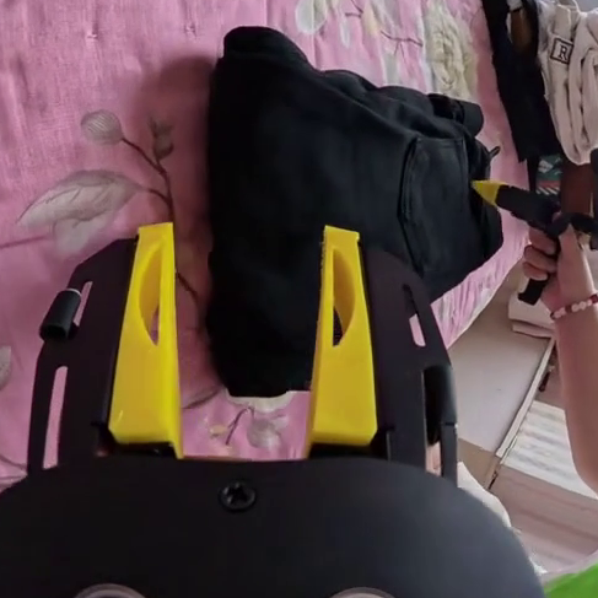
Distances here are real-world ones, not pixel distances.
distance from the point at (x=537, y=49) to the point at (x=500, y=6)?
about 9.9 cm
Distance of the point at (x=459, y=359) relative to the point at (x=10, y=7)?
about 180.6 cm
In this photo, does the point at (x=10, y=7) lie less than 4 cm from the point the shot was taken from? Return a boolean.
false
